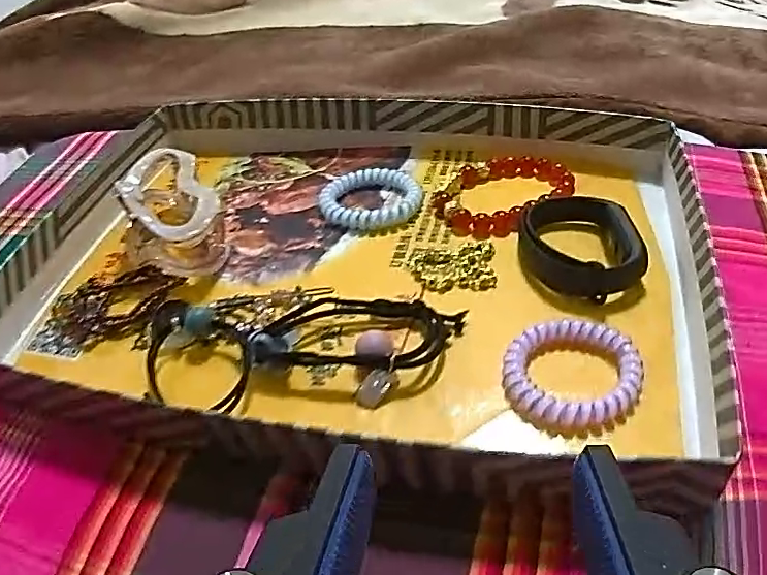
**Question:** Would you say the jewelry near 549,412 is wider than 3 cm? Answer yes or no.
**Answer:** Yes

**Question:** Do you think the jewelry near 549,412 or the box near 680,481 is closer to the camera? Answer in a sentence.
**Answer:** The box is the nearer one.

